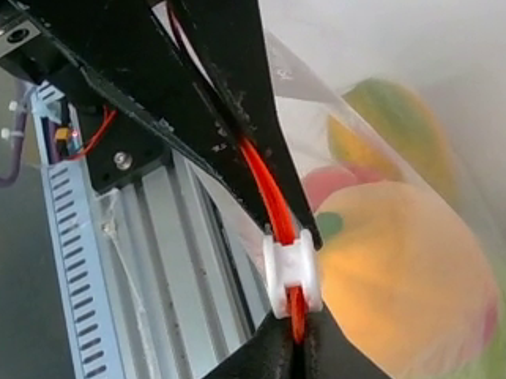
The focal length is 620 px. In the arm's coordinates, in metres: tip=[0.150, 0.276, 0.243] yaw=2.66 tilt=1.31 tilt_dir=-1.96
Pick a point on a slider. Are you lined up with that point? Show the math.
Slider: pixel (295, 272)
Going straight down, the gripper lands at: (296, 310)
Offset right in the image: about 0.005 m
Offset up in the image: about 0.004 m
Image right, in the arm's axes = (cos(yaw), sin(yaw)) = (cos(2.66), sin(2.66)) = (-0.886, 0.463)
Image up, in the arm's axes = (-sin(yaw), cos(yaw)) = (-0.463, -0.886)
Move = offset right * image right + offset up * image up = 0.005 * (-0.886, 0.463) + 0.004 * (-0.463, -0.886) = (-0.006, -0.001) m
New position = tip + move = (0.150, 0.276) + (-0.006, -0.001) = (0.144, 0.275) m
Distance to move = sqrt((-0.006)^2 + (-0.001)^2) = 0.006 m
Lined up (within 0.02 m)? 0.006 < 0.02, so yes
